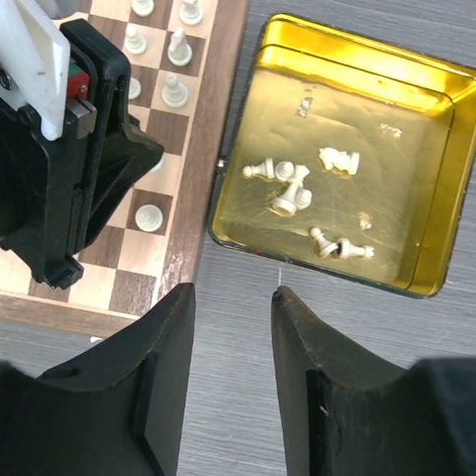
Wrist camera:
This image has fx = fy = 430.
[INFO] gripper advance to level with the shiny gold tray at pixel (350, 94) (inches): 9.3
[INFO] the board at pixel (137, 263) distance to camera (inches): 12.5
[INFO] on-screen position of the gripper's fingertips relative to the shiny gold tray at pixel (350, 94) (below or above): below
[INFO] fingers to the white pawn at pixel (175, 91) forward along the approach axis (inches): 7.7
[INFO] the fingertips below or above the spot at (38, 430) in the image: above
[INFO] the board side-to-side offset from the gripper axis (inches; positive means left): 2.8
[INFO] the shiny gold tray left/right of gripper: right
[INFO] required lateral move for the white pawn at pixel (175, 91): left
